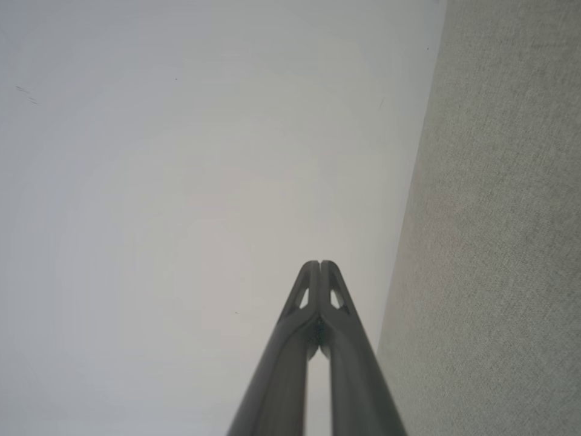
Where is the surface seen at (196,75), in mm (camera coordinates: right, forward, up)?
(-147, 477, 223)

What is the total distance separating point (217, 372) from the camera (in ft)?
2.429

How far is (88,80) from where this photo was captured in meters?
0.480

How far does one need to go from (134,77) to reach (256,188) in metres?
0.254

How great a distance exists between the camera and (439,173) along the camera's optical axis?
28.1 centimetres

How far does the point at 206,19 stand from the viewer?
0.450 m

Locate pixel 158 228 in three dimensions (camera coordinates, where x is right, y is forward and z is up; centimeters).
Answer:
(-24.7, 58.1, -2.1)

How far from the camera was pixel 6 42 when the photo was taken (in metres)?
0.455

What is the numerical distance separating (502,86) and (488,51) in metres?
0.039

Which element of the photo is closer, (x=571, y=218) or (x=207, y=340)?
(x=571, y=218)

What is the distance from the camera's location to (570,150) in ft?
0.426

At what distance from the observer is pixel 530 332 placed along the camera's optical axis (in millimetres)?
157

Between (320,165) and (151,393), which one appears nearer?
(320,165)

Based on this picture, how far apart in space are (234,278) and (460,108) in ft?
1.672

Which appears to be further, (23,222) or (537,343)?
(23,222)

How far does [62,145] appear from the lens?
1.710 feet

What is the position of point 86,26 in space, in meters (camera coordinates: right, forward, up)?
(-0.302, 0.450, 0.283)

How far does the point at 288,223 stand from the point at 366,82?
0.924 ft

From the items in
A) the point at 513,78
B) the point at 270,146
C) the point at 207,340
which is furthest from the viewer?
the point at 207,340

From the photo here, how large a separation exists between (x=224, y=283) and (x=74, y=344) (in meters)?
0.379

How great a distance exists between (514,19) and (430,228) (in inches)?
7.42

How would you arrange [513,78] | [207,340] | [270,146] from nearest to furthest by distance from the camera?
1. [513,78]
2. [270,146]
3. [207,340]

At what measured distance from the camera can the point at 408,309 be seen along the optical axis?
364 mm
